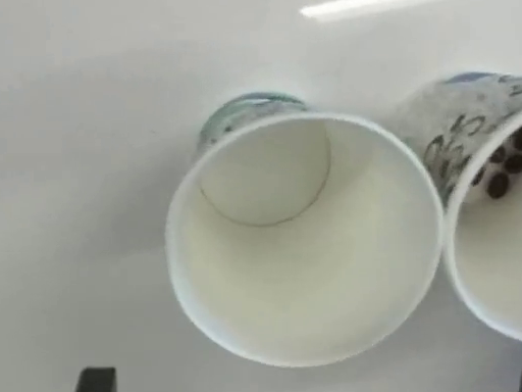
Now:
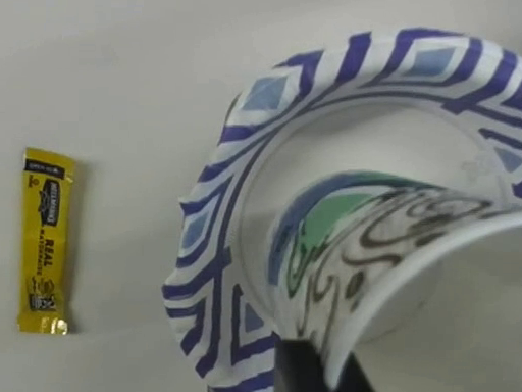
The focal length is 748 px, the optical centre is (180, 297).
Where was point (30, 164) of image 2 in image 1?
out of view
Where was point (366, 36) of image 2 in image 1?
out of view
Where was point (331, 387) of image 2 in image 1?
on the gripper
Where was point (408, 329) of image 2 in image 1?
out of view
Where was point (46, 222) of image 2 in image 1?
out of view
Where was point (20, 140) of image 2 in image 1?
out of view
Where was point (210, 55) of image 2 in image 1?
out of view
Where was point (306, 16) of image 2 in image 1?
out of view
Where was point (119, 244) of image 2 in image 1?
out of view
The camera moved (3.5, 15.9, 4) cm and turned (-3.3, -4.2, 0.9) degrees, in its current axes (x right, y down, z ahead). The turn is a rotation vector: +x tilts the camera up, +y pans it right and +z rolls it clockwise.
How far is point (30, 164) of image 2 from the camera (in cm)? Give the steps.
Same point in image 1: out of view, so can't triangulate
Depth by eye ≈ 38.9 cm
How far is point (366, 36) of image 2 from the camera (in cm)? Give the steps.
Same point in image 1: out of view, so can't triangulate
Depth by eye ≈ 22.0 cm
